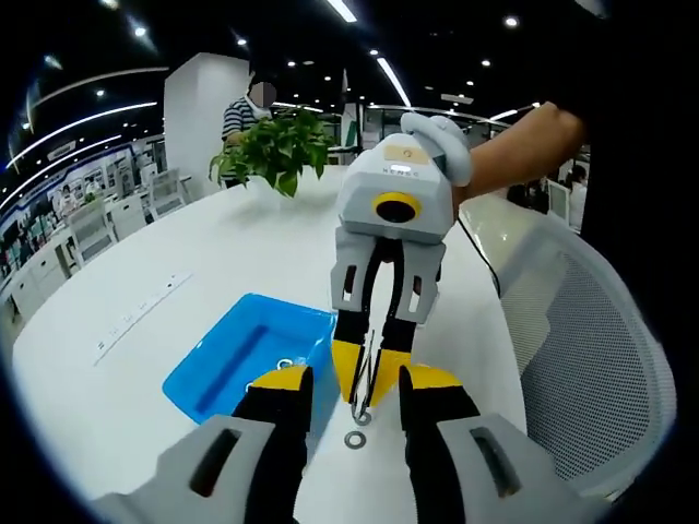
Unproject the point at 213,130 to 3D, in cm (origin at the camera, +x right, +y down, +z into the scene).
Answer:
(-191.6, -181.0, 232.5)

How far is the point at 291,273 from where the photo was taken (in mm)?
404

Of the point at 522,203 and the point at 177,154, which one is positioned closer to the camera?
the point at 177,154

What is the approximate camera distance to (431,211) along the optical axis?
125mm

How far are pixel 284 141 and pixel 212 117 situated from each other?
9.658 feet

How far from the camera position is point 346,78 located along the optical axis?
145.4 cm

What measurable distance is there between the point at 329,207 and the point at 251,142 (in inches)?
13.07

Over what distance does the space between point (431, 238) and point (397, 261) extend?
0.117ft

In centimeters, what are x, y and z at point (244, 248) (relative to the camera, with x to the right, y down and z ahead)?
(-25.3, -3.4, 48.7)

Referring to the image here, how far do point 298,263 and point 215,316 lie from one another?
18.8 centimetres

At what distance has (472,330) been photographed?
0.934 ft

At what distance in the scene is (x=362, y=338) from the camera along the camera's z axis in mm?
155

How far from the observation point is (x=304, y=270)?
0.413 m

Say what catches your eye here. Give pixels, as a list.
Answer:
- small steel washer (360, 418)
- mesh-backed chair (595, 349)

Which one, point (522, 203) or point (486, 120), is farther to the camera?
point (486, 120)

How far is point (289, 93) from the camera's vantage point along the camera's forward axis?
396.0 centimetres

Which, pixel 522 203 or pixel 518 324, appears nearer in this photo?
pixel 518 324

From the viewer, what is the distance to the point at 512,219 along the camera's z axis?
3.212m
